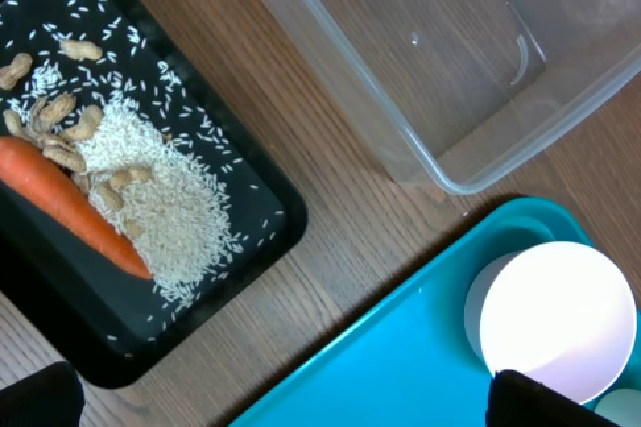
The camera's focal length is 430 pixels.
Operator: Taking the top-left corner as the origin, which would have the maximum y pixel coordinate, the cup or the carrot?
a. the cup b. the carrot
Robot: a.
Operator: Suppose a robot labels objects in order along a horizontal pass, and the cup gets a later label than the carrot. Did it start at the left or right?
a. right b. left
Robot: b.
Operator: If this photo were mirrored horizontally, on which side of the gripper would the cup appear, left or right?
a. left b. right
Robot: a.
